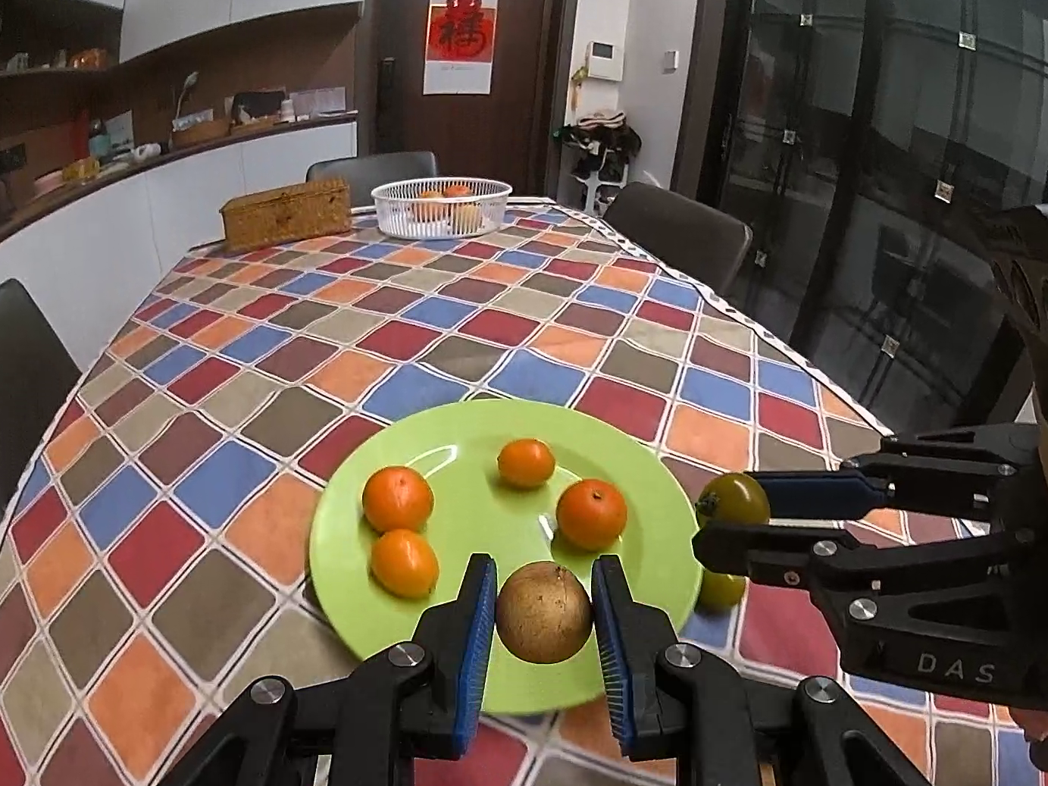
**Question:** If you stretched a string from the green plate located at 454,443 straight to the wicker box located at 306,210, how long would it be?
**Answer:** 69.0cm

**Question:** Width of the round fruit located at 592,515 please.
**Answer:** 3.8cm

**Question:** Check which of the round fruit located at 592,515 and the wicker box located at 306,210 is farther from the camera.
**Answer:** the wicker box

